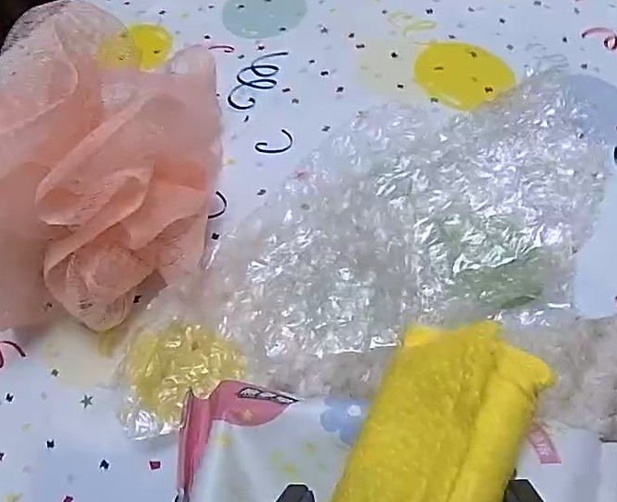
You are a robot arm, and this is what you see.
Question: Would you say the spot at [249, 235] sits under 17 inches away from the camera?
Answer: yes

Question: How far does the spot at [590, 310] lie from the point of view of this shot? Round it.
Answer: 9 inches

Question: distance the spot at [235, 336] and the spot at [590, 310]
Round it.
Answer: 5 inches

Question: From this vantage point, how far off is the spot at [235, 336]? Round it.
Answer: 10 inches

Question: Tell me which of the spot at [350, 1] and the spot at [499, 225] sits nearer to the lens.
Answer: the spot at [499, 225]

Question: How much distance separates the camera from the spot at [223, 445]? Round it.
Answer: 7 inches

Question: What's the depth of the spot at [69, 460] in this frame? Round it.
Answer: 9 inches

